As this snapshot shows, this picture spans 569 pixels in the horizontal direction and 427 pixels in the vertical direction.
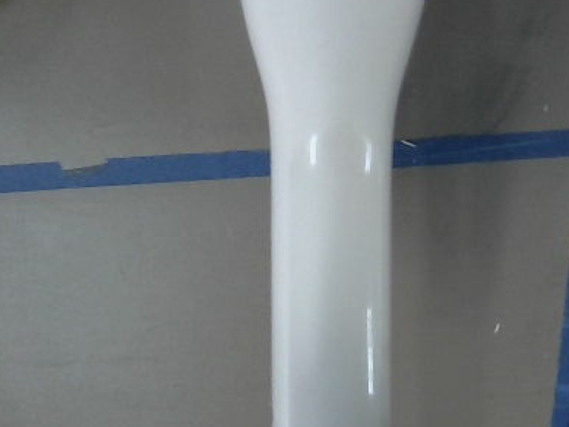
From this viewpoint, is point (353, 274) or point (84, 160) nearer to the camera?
point (353, 274)

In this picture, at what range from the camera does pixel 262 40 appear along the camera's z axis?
0.13 m

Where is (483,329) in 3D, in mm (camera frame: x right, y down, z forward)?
(78, 46, 266)

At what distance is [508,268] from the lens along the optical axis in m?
0.26

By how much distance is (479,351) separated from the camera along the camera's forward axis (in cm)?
26.9

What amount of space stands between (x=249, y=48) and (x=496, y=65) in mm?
84

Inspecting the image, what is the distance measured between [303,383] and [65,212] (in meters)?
0.14

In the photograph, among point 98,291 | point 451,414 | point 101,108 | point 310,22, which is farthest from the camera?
point 451,414

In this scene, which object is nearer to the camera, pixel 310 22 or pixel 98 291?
pixel 310 22

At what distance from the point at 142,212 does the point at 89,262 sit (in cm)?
2.8

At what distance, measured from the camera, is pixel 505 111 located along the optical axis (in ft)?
0.78

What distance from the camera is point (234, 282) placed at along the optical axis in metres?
0.25

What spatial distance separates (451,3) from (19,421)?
8.86 inches

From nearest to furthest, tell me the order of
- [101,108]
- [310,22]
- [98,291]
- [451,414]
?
[310,22], [101,108], [98,291], [451,414]

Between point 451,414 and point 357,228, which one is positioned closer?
point 357,228

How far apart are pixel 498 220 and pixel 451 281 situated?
0.03 meters

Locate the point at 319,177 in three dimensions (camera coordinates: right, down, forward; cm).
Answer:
(0.7, -0.7, 12.8)

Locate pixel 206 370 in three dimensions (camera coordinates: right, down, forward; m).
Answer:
(-0.031, 0.062, 0.265)

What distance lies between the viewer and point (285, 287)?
0.13 meters

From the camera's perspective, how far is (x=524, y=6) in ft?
0.74

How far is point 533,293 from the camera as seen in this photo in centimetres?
26.2

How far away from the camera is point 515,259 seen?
25.7cm
